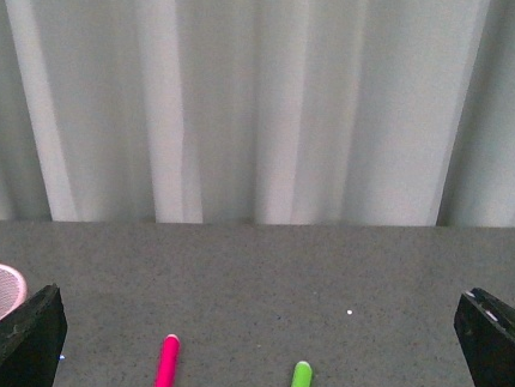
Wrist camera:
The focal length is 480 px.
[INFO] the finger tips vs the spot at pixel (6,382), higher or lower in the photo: Higher.
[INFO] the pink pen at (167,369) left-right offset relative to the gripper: Left by 4.9 cm.
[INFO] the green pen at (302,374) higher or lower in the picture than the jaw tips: Lower.
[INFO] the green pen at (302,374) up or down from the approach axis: Down.
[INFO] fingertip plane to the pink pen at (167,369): 21.1 cm.
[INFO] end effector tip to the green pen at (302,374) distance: 34.9 cm.
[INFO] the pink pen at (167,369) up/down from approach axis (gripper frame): Down by 27.4 cm.
